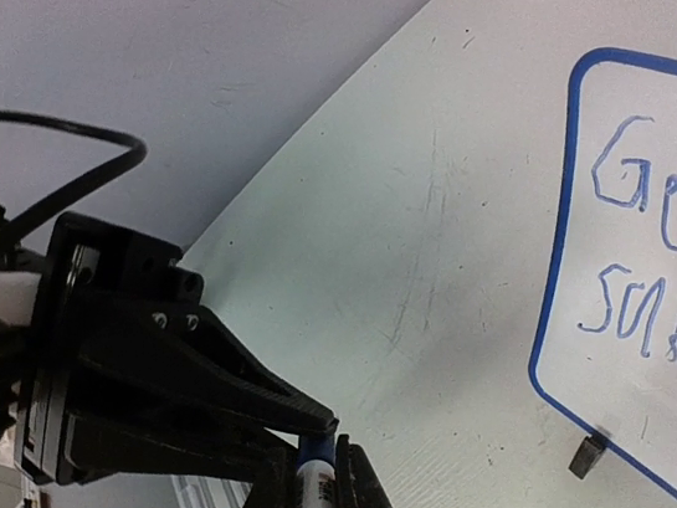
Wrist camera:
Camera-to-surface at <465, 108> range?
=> 44.1 centimeters
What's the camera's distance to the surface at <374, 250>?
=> 42.0 centimeters
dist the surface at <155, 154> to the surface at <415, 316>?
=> 42.9 centimeters
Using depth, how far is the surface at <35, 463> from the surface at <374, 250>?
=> 35.0 centimeters
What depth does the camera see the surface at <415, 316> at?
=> 35.9 centimeters
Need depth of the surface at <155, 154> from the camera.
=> 56.0 centimeters
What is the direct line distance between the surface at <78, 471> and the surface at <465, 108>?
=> 46.3 centimeters
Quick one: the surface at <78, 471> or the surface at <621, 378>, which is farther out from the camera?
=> the surface at <621, 378>
